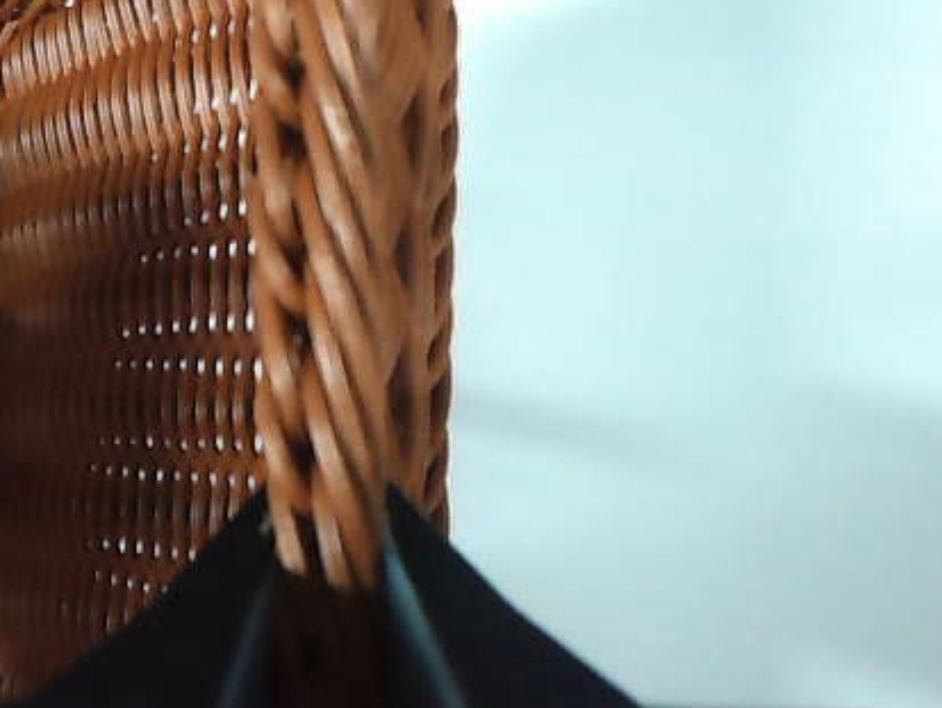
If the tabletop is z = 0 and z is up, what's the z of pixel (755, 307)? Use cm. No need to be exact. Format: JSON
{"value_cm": 0}
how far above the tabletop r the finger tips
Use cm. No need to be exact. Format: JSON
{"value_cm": 18}
